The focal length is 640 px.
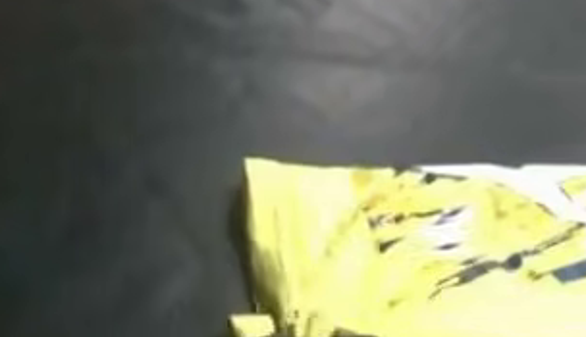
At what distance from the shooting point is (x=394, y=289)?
26.9cm

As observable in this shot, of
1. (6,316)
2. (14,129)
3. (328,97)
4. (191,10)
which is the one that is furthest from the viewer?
(191,10)

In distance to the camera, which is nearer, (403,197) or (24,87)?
(403,197)

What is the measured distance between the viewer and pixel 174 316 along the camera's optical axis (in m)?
0.25

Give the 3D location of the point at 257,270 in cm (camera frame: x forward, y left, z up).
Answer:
(26.4, 1.5, -4.3)

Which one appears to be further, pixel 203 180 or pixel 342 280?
pixel 203 180

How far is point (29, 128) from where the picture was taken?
326 millimetres

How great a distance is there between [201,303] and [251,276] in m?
0.03

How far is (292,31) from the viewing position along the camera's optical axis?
1.459 feet

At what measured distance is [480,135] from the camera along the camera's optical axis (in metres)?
0.38

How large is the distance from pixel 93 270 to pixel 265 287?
71 mm

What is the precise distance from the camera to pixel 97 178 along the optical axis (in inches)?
11.97

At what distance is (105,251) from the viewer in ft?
0.88

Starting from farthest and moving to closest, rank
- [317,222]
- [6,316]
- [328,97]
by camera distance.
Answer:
[328,97], [317,222], [6,316]

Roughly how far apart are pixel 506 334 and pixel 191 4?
31.6 centimetres

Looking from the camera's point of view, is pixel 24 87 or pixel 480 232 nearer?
pixel 480 232

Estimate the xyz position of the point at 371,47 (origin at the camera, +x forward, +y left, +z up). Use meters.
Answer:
(0.442, -0.054, 0.083)

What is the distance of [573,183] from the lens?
0.31 meters

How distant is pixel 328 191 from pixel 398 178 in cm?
3.9

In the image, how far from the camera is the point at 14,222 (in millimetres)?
274

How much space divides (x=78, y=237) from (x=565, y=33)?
1.345ft

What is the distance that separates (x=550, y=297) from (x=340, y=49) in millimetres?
230

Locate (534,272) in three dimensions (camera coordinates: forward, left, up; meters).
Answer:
(0.267, -0.102, -0.044)
